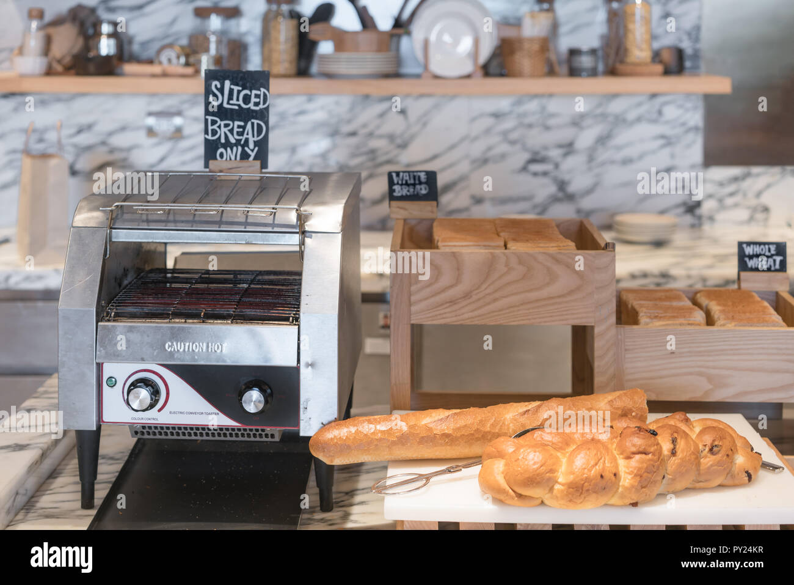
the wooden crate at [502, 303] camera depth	1.82m
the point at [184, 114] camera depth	3.38m
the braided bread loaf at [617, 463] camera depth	1.56m
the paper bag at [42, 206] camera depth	2.99m
